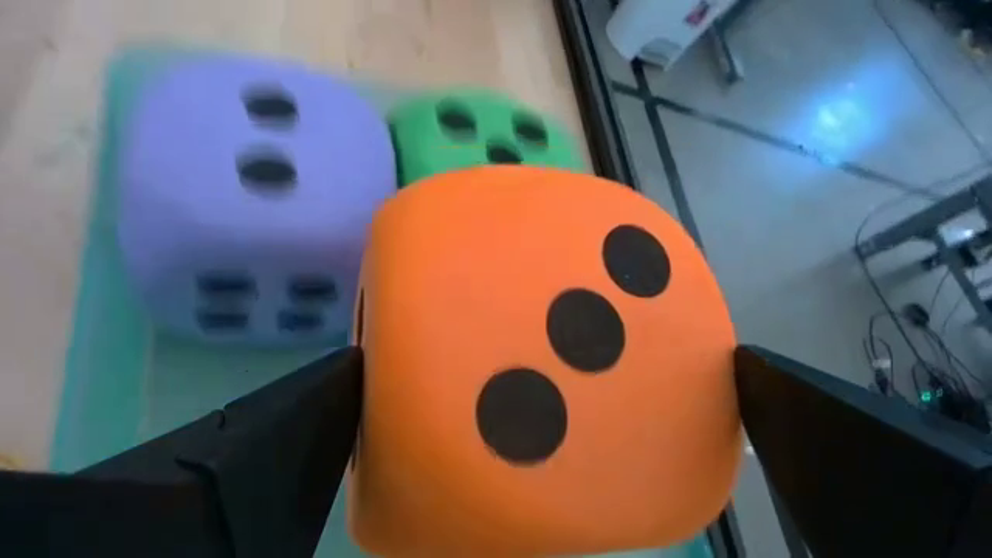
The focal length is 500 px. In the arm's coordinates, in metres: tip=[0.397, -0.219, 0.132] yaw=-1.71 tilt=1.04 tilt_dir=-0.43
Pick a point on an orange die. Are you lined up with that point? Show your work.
Orange die: at (549, 439)
Spot straight below the gripper: (548, 368)
Offset right in the picture ~ -0.008 m
Offset up in the picture ~ -0.020 m
Picture right, in the arm's axes = (cos(yaw), sin(yaw)) = (cos(-1.71), sin(-1.71)) = (-0.139, -0.990)
Picture up, in the arm's axes = (-sin(yaw), cos(yaw)) = (0.990, -0.139)
Move = offset right * picture right + offset up * picture up = -0.008 * (-0.139, -0.990) + (-0.020) * (0.990, -0.139) = (-0.019, 0.011) m
Target = tip + move = (0.397, -0.219) + (-0.019, 0.011) = (0.378, -0.208) m
Distance to move = sqrt((-0.019)**2 + 0.011**2) = 0.022 m
Lined up (within 0.02 m)? 0.022 >= 0.02, so no
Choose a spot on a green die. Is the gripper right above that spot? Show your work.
Green die: at (459, 129)
Spot straight below the gripper: (548, 368)
Offset right in the picture ~ -0.014 m
Offset up in the picture ~ 0.111 m
Picture right, in the arm's axes = (cos(yaw), sin(yaw)) = (cos(-1.71), sin(-1.71)) = (-0.139, -0.990)
Picture up, in the arm's axes = (-sin(yaw), cos(yaw)) = (0.990, -0.139)
Move = offset right * picture right + offset up * picture up = -0.014 * (-0.139, -0.990) + 0.111 * (0.990, -0.139) = (0.112, -0.002) m
Target = tip + move = (0.397, -0.219) + (0.112, -0.002) = (0.509, -0.221) m
Distance to move = sqrt(0.112**2 + (-0.002)**2) = 0.112 m
Lined up (within 0.02 m)? 0.112 >= 0.02, so no
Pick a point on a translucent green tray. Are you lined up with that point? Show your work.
Translucent green tray: at (149, 380)
Spot straight below the gripper: (548, 368)
Offset right in the picture ~ -0.097 m
Offset up in the picture ~ 0.029 m (measured in the arm's xy plane; from this camera angle, the point appears below the landing spot)
Picture right, in the arm's axes = (cos(yaw), sin(yaw)) = (cos(-1.71), sin(-1.71)) = (-0.139, -0.990)
Picture up, in the arm's axes = (-sin(yaw), cos(yaw)) = (0.990, -0.139)
Move = offset right * picture right + offset up * picture up = -0.097 * (-0.139, -0.990) + 0.029 * (0.990, -0.139) = (0.042, 0.092) m
Target = tip + move = (0.397, -0.219) + (0.042, 0.092) = (0.439, -0.127) m
Distance to move = sqrt(0.042**2 + 0.092**2) = 0.101 m
Lined up (within 0.02 m)? 0.101 >= 0.02, so no
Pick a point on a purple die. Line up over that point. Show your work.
Purple die: at (256, 185)
Spot straight below the gripper: (548, 368)
Offset right in the picture ~ -0.073 m
Offset up in the picture ~ 0.061 m
Picture right, in the arm's axes = (cos(yaw), sin(yaw)) = (cos(-1.71), sin(-1.71)) = (-0.139, -0.990)
Picture up, in the arm's axes = (-sin(yaw), cos(yaw)) = (0.990, -0.139)
Move = offset right * picture right + offset up * picture up = -0.073 * (-0.139, -0.990) + 0.061 * (0.990, -0.139) = (0.071, 0.064) m
Target = tip + move = (0.397, -0.219) + (0.071, 0.064) = (0.468, -0.155) m
Distance to move = sqrt(0.071**2 + 0.064**2) = 0.096 m
Lined up before the move (within 0.02 m)? 0.096 >= 0.02, so no
